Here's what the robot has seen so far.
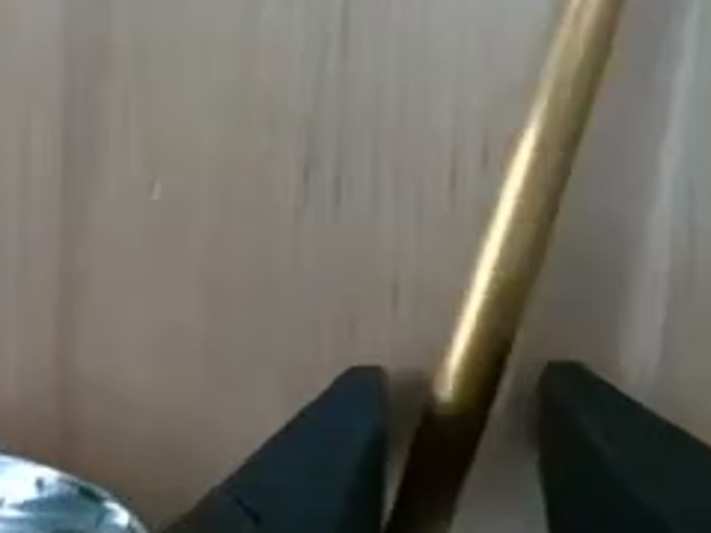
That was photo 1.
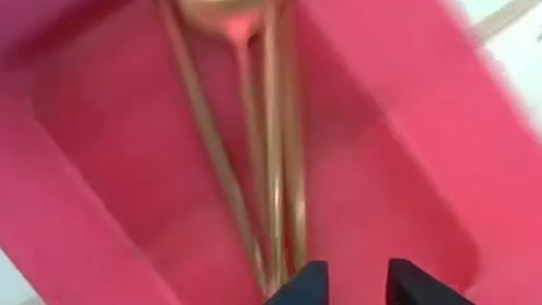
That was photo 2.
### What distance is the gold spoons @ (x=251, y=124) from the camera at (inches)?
The gold spoons @ (x=251, y=124) sits about 7.2 inches away.

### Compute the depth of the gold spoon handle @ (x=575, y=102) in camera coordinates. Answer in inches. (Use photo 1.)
Somewhere near 3.9 inches.

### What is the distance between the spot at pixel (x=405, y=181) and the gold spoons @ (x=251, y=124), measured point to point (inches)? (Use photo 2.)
Somewhere around 2.6 inches.

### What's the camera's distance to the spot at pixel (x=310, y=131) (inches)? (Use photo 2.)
Maybe 7.4 inches.

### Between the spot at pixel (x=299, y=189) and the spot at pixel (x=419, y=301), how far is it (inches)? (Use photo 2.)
My estimate is 4.1 inches.

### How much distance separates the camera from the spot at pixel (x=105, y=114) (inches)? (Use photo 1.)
Roughly 4.1 inches.

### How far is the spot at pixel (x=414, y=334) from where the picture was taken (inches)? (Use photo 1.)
Around 4.2 inches.

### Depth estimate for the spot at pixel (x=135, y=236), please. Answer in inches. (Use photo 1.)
Estimated at 4.2 inches.

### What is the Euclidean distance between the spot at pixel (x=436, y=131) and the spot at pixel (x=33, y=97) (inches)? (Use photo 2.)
Around 5.8 inches.

